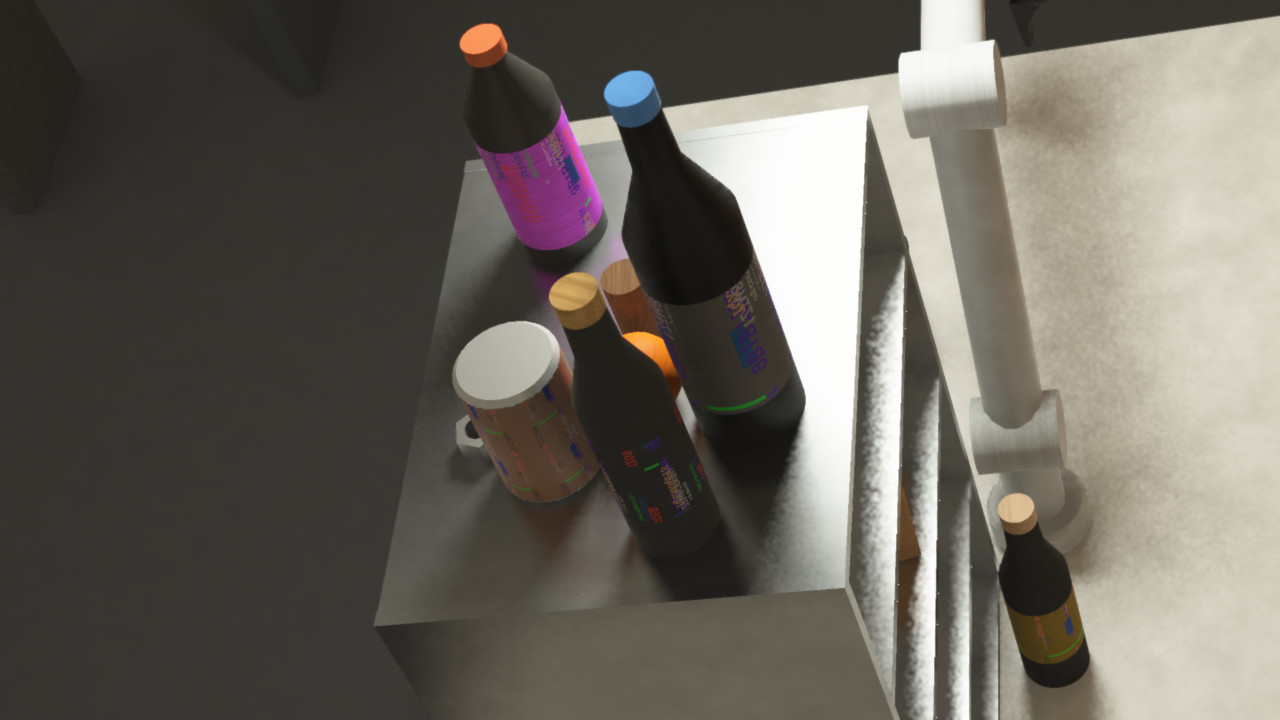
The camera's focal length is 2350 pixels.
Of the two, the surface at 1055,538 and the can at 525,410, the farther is the surface at 1055,538.
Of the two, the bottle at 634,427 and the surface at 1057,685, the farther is the surface at 1057,685.
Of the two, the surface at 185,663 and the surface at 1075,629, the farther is the surface at 185,663.
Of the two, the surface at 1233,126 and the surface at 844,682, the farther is the surface at 1233,126.
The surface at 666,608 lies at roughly 1.52 metres from the camera.
